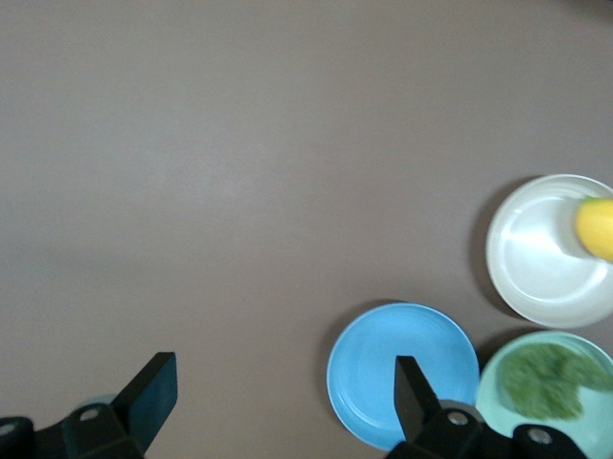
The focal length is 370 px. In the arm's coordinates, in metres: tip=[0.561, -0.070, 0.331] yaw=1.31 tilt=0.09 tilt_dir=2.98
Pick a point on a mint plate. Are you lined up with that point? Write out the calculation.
Mint plate: at (493, 368)
Spot straight below the gripper: (305, 279)
Offset right in the picture ≈ 0.247 m
Offset up in the picture ≈ -0.119 m
Picture right, in the arm's axes = (cos(yaw), sin(yaw)) = (cos(1.31), sin(1.31)) = (0.258, 0.966)
Picture up, in the arm's axes = (-sin(yaw), cos(yaw)) = (-0.966, 0.258)
Move = offset right × picture right + offset up × picture up = 0.247 × (0.258, 0.966) + (-0.119) × (-0.966, 0.258) = (0.179, 0.208) m
Target = tip + move = (0.561, -0.070) + (0.179, 0.208) = (0.740, 0.138) m
Length of the move = √(0.179² + 0.208²) = 0.274 m
Lined up (within 0.02 m)? 0.274 ≥ 0.02, so no
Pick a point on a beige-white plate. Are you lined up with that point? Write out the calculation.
Beige-white plate: at (532, 258)
Spot straight below the gripper: (305, 279)
Offset right in the picture ≈ 0.303 m
Offset up in the picture ≈ 0.024 m
Picture right, in the arm's axes = (cos(yaw), sin(yaw)) = (cos(1.31), sin(1.31)) = (0.258, 0.966)
Picture up, in the arm's axes = (-sin(yaw), cos(yaw)) = (-0.966, 0.258)
Move = offset right × picture right + offset up × picture up = 0.303 × (0.258, 0.966) + 0.024 × (-0.966, 0.258) = (0.055, 0.299) m
Target = tip + move = (0.561, -0.070) + (0.055, 0.299) = (0.616, 0.229) m
Length of the move = √(0.055² + 0.299²) = 0.304 m
Lined up (within 0.02 m)? 0.304 ≥ 0.02, so no
